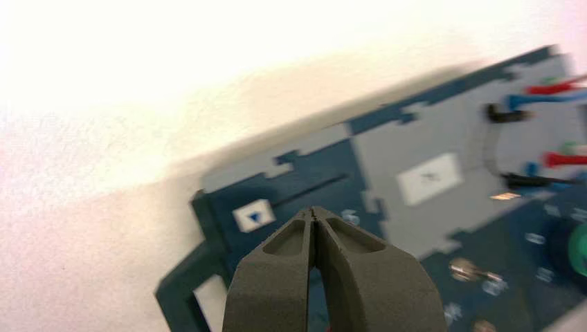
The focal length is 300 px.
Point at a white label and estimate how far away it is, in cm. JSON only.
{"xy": [428, 179], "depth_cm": 21.8}
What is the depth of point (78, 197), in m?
0.236
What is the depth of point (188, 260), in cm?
18.6
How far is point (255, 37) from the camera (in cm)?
26.9
